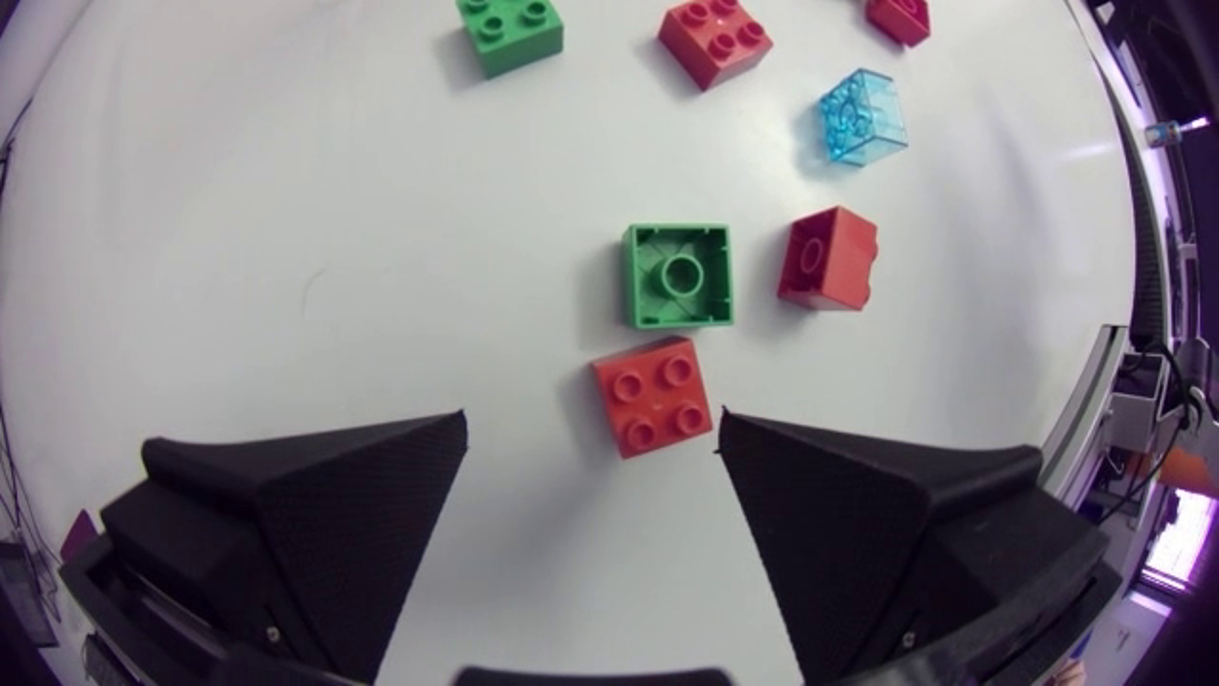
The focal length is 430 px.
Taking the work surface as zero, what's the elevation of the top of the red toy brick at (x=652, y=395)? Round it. 0.02 metres
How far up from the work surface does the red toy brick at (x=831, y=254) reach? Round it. 0.03 metres
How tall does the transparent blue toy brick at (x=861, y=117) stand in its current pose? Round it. 0.03 metres
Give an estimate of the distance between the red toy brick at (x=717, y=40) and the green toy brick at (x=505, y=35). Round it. 0.08 metres
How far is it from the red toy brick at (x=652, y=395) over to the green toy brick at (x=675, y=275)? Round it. 0.04 metres
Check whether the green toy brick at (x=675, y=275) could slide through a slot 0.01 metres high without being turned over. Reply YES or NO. NO
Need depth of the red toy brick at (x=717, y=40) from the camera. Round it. 0.13 metres
